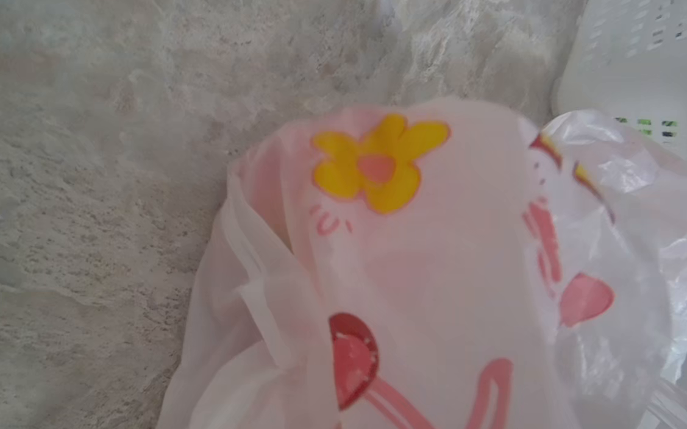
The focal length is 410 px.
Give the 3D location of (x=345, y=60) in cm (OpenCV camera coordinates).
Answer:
(-0.2, -6.2, 19.4)

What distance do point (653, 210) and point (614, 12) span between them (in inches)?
7.41

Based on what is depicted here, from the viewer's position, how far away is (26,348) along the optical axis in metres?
0.098

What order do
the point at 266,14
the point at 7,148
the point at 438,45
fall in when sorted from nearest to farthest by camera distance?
the point at 7,148 < the point at 266,14 < the point at 438,45

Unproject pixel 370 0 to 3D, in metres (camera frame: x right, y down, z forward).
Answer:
(0.009, -0.088, 0.205)

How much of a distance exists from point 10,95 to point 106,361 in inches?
3.05

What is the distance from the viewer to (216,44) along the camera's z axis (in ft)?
0.470

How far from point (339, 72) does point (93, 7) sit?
0.105m

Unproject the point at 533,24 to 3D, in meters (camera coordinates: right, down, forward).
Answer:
(0.127, -0.122, 0.345)

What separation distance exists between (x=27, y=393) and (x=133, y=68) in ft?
0.319

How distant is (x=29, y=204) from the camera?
3.91 inches

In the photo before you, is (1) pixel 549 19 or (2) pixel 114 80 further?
(1) pixel 549 19

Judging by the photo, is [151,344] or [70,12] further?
[151,344]

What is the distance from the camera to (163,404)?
0.132 metres

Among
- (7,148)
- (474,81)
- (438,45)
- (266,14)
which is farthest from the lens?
(474,81)

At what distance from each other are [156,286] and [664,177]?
0.900ft

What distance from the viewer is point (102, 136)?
0.375 ft

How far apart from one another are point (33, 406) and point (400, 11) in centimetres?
22.0

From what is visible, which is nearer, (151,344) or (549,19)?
(151,344)

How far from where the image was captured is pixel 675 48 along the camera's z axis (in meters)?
0.332

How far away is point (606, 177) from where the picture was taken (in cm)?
26.0

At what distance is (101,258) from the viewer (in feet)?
0.376

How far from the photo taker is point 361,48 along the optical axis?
0.203 metres
